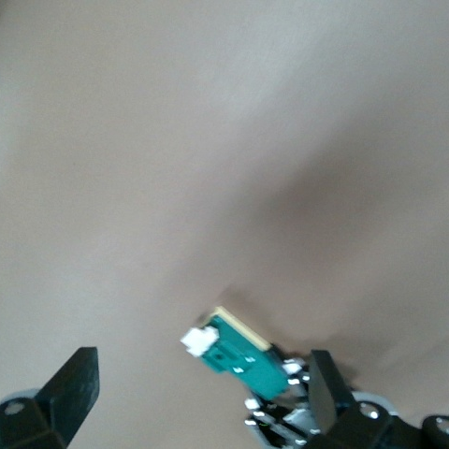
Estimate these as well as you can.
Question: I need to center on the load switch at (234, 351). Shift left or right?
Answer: Right

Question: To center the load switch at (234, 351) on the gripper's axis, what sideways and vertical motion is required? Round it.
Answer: Right 2 centimetres / down 10 centimetres

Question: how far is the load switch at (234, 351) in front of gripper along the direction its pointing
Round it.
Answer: 22 centimetres

